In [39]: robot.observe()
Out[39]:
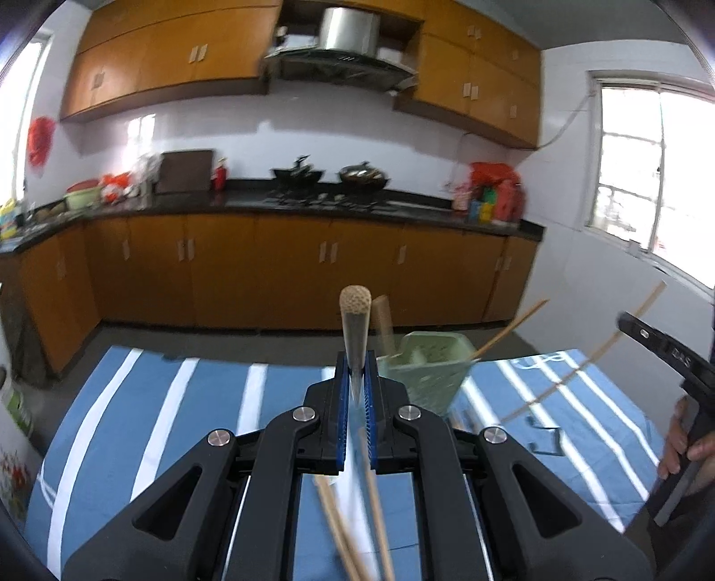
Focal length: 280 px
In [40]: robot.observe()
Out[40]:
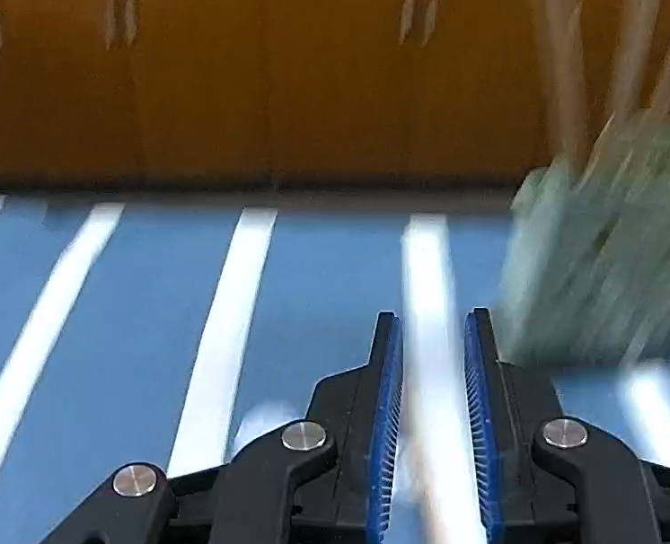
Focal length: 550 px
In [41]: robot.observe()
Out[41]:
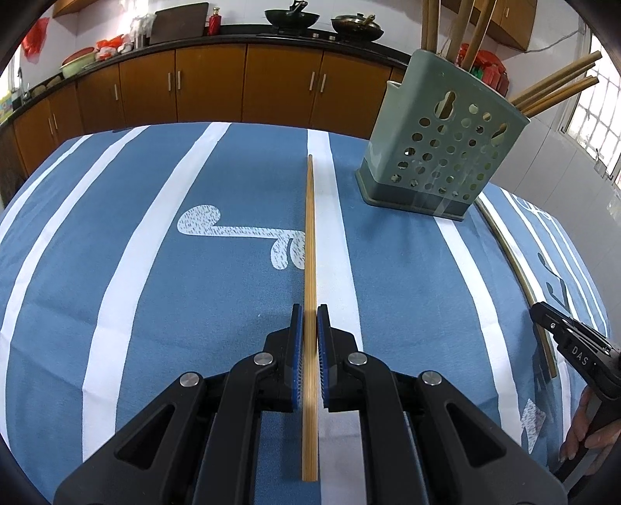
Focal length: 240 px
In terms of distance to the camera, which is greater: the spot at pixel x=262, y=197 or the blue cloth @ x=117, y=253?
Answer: the spot at pixel x=262, y=197
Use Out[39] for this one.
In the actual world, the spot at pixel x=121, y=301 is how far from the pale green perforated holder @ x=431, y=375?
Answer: approx. 5.7 ft
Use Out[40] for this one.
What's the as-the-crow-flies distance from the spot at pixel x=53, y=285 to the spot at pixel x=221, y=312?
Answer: approx. 0.4 ft
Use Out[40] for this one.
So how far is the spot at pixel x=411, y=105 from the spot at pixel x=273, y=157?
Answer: approx. 1.3 ft
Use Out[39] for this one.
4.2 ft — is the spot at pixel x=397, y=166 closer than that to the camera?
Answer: no
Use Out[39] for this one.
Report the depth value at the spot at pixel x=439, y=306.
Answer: approx. 5.7 ft
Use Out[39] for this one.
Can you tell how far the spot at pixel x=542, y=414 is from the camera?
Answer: approx. 1.3 ft
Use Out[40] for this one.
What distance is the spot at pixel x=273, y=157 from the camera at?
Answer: approx. 4.9 ft
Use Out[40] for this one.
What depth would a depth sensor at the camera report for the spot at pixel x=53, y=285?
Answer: approx. 1.2 ft
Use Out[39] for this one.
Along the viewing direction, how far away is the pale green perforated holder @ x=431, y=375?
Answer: approx. 1.0 ft
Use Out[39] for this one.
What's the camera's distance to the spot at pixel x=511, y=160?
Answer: approx. 6.3 ft
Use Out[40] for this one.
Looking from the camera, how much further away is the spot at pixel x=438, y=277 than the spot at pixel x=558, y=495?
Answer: approx. 1.1 ft
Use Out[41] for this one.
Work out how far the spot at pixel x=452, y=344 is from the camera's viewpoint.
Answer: approx. 0.4 ft
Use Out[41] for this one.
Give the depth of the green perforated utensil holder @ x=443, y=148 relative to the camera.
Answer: approx. 0.5 ft
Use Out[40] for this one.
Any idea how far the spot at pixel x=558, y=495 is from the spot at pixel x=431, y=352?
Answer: approx. 0.9 ft
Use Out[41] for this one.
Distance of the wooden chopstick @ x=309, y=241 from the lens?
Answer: approx. 0.5 ft
